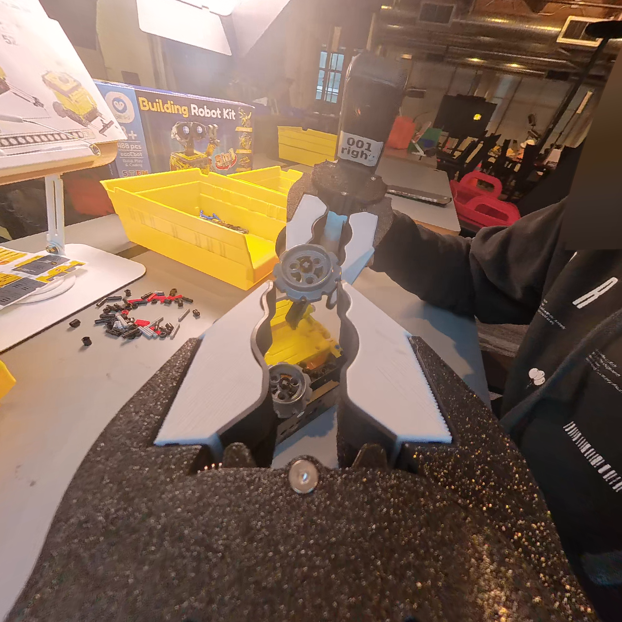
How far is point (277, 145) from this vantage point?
1.005 metres

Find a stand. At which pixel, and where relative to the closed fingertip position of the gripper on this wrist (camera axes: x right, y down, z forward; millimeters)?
(56, 214), offset (-356, -120, 211)

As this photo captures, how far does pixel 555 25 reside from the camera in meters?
4.110

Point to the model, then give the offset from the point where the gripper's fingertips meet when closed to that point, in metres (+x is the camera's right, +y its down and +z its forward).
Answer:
(303, 336), offset (-0.007, 0.038, 0.089)

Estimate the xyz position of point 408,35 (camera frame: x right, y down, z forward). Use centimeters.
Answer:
(171.8, -488.4, 462.0)

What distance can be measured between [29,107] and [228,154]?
0.418 metres

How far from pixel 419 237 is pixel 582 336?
209 millimetres

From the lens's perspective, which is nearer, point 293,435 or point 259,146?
point 293,435

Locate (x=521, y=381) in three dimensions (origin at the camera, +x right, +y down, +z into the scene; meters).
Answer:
(0.213, 0.071, 0.263)

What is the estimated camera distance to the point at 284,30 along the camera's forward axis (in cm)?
55.2

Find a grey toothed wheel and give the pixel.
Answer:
(305, 273)

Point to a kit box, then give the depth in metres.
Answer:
(188, 134), 0.562 metres

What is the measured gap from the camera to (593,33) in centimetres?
249.7

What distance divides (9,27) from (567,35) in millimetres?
6948

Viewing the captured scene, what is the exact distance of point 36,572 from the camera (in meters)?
0.128

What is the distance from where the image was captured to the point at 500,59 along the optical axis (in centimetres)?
458.0

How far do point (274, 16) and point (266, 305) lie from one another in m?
0.657

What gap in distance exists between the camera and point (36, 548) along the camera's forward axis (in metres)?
0.171

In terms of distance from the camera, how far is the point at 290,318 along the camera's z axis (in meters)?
0.206

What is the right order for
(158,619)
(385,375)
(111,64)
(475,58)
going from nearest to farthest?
(158,619) < (385,375) < (111,64) < (475,58)

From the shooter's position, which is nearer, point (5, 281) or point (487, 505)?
point (487, 505)
